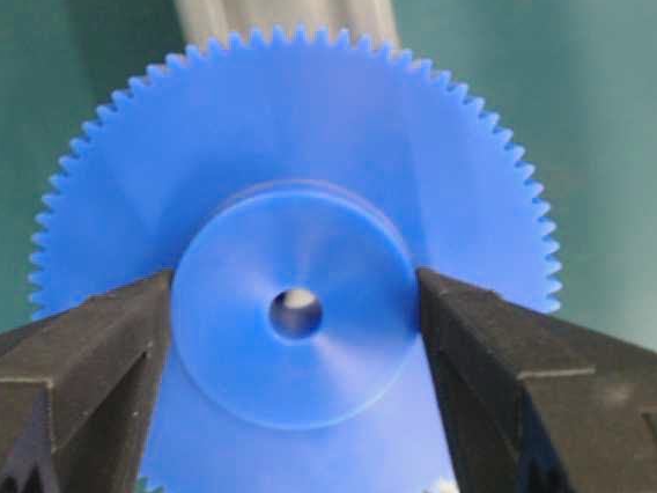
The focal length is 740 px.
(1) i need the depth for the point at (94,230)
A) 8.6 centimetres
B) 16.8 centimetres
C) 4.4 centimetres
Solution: B) 16.8 centimetres
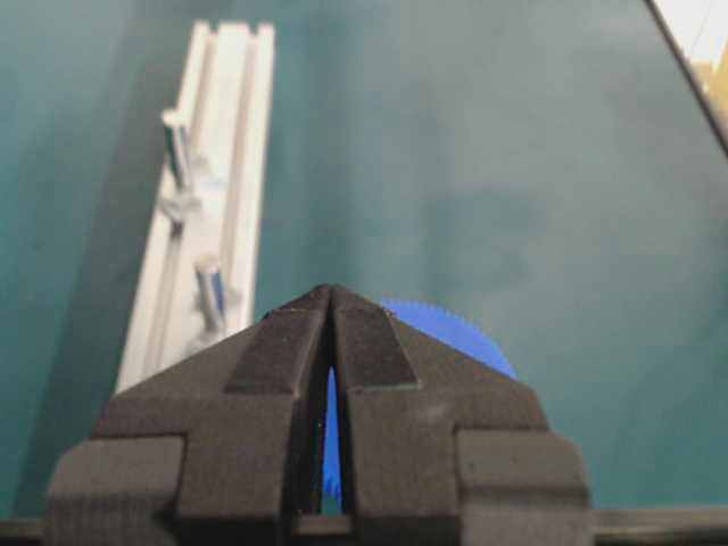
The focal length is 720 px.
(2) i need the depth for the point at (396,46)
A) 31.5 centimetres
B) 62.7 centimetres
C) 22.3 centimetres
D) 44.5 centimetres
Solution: B) 62.7 centimetres
